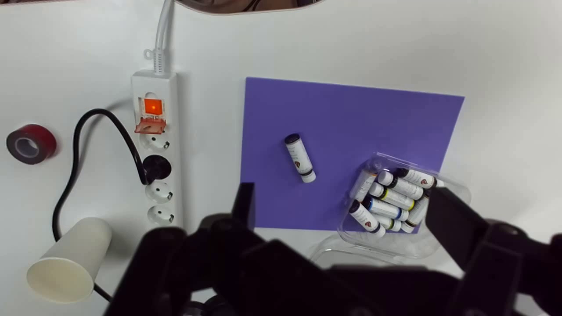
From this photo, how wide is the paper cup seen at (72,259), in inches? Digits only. 3.3
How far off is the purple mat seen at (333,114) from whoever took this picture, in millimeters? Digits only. 483
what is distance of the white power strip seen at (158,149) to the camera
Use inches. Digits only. 17.8
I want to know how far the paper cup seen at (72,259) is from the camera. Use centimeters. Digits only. 47.7
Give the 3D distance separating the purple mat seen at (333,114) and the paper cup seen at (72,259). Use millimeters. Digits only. 443
